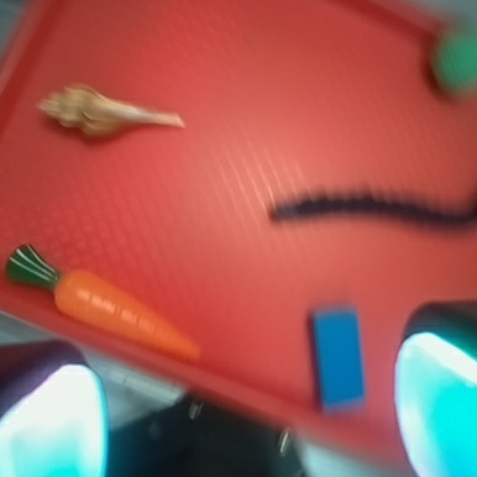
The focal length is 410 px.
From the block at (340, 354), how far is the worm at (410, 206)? Roughly 0.113 metres.
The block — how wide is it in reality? Roughly 0.031 metres.
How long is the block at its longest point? Roughly 0.067 metres.
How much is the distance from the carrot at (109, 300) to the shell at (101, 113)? Roughly 0.113 metres.
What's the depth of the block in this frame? Roughly 0.264 metres.
